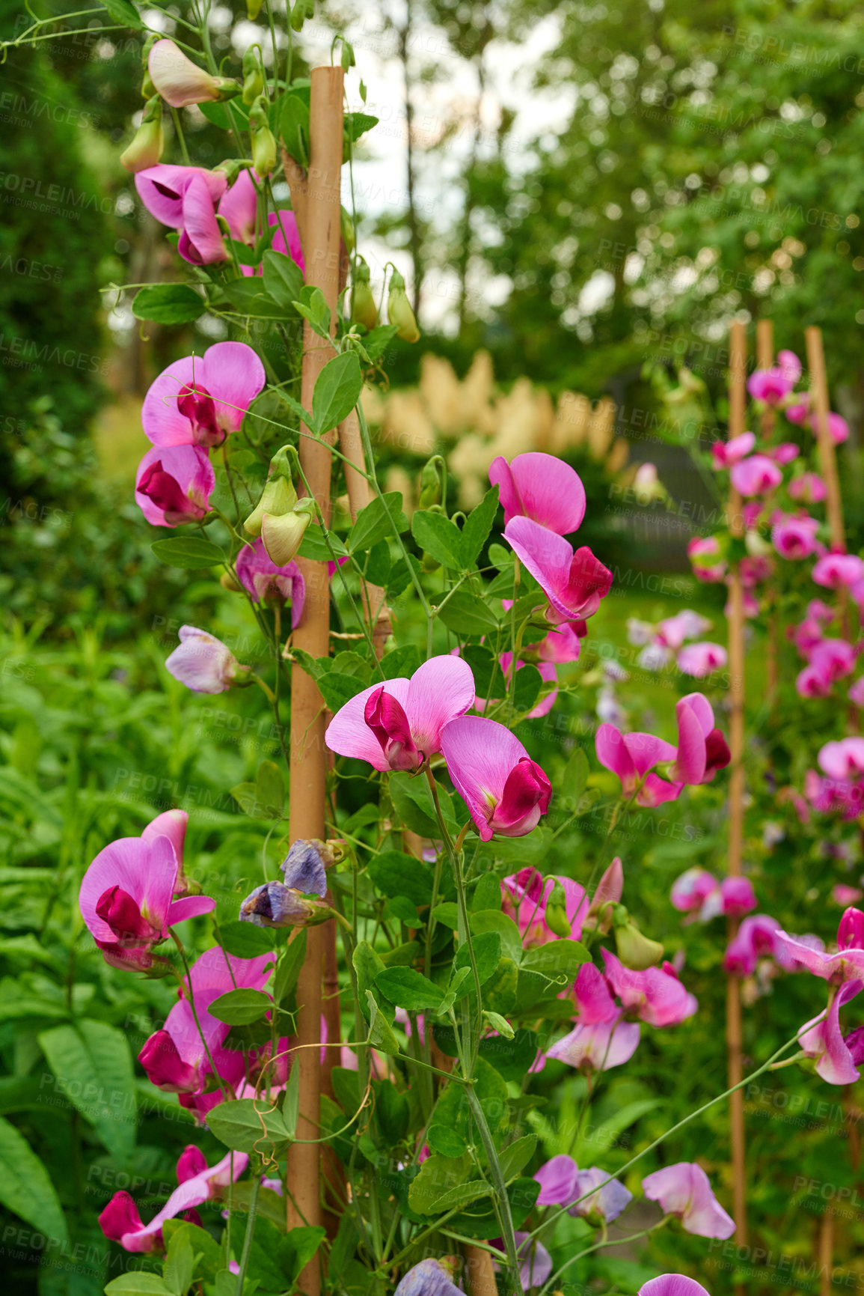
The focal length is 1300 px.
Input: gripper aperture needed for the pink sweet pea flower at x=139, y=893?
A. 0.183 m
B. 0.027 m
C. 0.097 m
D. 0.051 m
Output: B. 0.027 m
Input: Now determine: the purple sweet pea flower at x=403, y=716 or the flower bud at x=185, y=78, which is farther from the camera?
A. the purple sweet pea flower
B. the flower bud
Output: B. the flower bud
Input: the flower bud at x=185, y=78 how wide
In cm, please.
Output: 1.1 cm
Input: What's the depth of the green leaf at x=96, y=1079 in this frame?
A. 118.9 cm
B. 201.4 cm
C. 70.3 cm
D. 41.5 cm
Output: D. 41.5 cm
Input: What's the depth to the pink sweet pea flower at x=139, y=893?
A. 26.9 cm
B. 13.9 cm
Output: A. 26.9 cm
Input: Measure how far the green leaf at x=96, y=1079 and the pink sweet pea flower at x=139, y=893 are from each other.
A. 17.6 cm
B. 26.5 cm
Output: A. 17.6 cm
